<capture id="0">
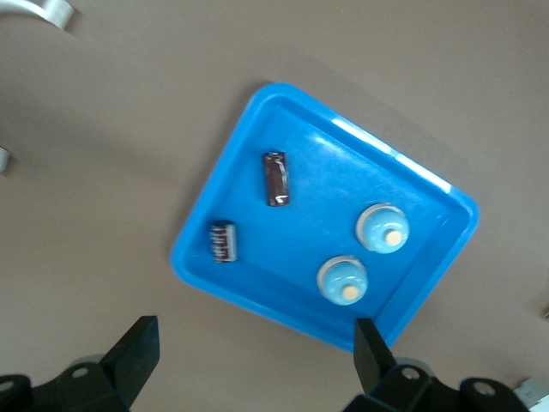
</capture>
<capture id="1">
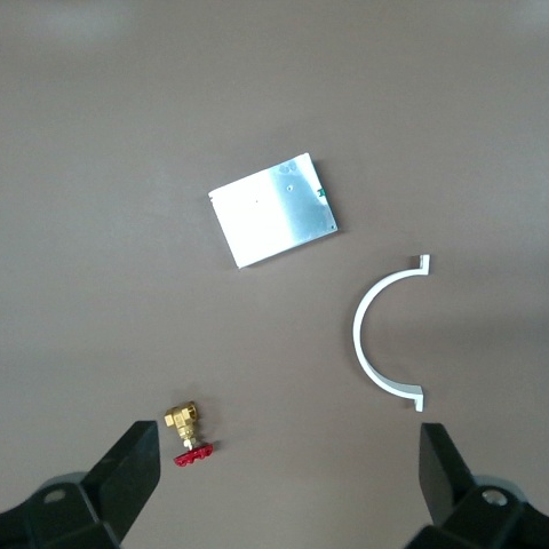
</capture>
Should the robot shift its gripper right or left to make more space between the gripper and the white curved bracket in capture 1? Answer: Left
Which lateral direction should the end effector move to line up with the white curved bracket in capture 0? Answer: Left
